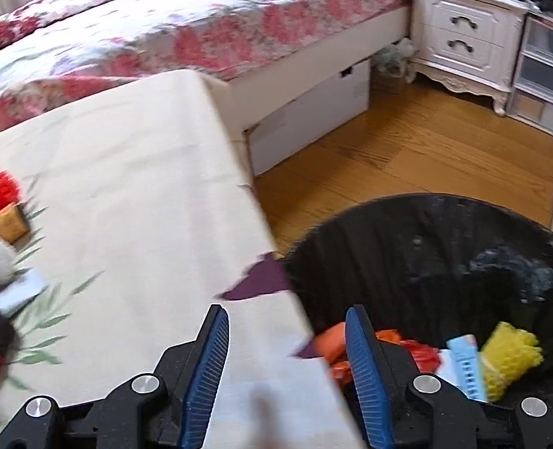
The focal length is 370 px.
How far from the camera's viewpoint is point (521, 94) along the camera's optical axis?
1.34 metres

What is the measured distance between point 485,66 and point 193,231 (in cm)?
168.6

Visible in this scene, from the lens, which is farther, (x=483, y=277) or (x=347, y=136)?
(x=347, y=136)

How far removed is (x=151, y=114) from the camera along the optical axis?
0.31 meters

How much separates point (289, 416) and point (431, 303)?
0.22 m

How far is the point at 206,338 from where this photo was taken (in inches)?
3.71

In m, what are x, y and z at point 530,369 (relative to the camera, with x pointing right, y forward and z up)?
(0.212, 0.235, -0.123)

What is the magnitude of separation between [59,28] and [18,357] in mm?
1138

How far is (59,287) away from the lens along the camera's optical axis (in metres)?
0.18

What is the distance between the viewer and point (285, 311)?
0.529ft

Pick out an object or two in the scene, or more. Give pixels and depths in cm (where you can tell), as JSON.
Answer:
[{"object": "yellow mesh", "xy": [512, 356]}, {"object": "black-lined trash bin", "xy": [459, 251], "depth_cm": 29.3}]

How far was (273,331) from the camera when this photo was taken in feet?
0.51

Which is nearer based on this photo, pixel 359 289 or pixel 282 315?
pixel 282 315

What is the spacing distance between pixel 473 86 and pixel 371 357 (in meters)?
1.77

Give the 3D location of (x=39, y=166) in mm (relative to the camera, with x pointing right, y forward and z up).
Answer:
(-213, 276, 52)

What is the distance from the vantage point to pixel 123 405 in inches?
2.59

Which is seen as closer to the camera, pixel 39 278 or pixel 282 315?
pixel 282 315

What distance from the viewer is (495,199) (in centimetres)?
108.1
